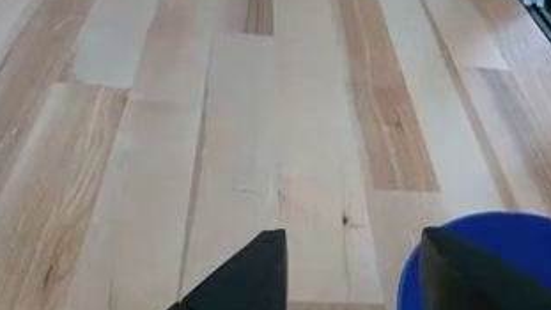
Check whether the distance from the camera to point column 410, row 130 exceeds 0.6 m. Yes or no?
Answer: No.
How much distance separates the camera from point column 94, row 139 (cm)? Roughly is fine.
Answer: About 32 cm.
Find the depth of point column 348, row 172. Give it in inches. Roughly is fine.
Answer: About 13 in.
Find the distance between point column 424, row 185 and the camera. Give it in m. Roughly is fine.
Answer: About 0.32 m.
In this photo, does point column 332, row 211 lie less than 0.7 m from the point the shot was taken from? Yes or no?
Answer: Yes.
